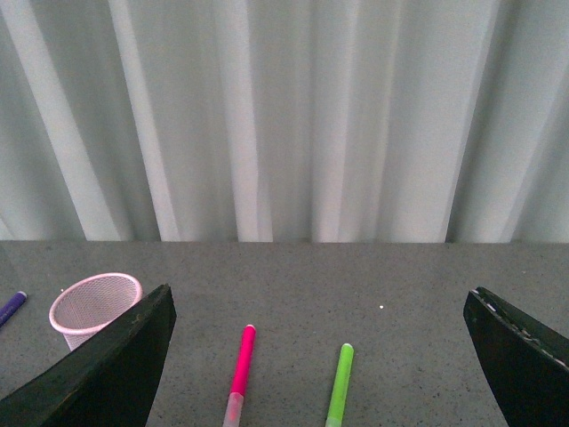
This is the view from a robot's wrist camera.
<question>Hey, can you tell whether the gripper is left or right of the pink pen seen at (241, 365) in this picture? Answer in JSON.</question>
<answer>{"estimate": "right"}</answer>
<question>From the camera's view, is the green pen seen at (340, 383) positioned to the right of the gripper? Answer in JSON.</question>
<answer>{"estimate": true}</answer>
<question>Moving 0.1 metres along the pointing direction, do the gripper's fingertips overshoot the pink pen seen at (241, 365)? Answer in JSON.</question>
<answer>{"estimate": false}</answer>
